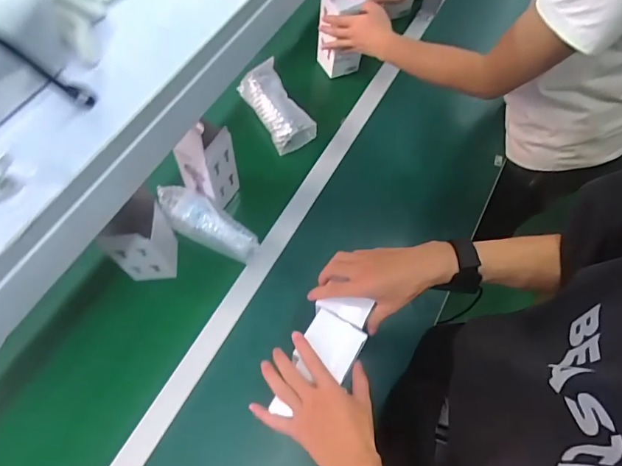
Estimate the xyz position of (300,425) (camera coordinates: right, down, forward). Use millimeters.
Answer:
(-12, 219, 467)

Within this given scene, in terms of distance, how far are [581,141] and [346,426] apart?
2.182 ft

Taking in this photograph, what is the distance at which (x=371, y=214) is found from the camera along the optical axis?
0.876 m

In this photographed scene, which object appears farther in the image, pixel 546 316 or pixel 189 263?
pixel 189 263

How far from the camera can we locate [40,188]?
25.7cm

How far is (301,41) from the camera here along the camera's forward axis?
2.903 ft

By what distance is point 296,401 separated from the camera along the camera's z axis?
0.478m

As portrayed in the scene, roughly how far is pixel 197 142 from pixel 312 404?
387 mm

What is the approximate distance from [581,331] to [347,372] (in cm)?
27.6

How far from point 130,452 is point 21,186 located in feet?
1.654

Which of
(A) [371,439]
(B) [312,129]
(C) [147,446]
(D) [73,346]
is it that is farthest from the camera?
(B) [312,129]

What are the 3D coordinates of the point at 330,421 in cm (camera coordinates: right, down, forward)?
(2.2, 21.0, 45.7)

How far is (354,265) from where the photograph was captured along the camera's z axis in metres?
0.534

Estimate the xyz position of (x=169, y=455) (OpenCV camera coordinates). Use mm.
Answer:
(-216, 341, 623)

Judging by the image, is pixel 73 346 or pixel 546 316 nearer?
pixel 546 316

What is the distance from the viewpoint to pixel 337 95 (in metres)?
1.028

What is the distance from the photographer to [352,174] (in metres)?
0.861

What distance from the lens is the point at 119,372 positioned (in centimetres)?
73.9

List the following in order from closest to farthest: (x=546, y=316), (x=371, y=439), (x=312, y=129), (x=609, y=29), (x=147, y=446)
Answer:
(x=546, y=316) < (x=371, y=439) < (x=609, y=29) < (x=147, y=446) < (x=312, y=129)

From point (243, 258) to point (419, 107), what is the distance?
20.94 inches

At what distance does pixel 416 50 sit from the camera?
27.44 inches

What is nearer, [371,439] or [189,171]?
[371,439]

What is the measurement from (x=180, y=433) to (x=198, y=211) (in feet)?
1.176
